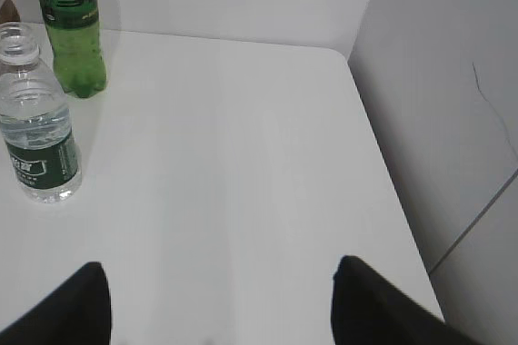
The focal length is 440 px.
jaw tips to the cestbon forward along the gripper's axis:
10.2 in
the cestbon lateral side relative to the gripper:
left
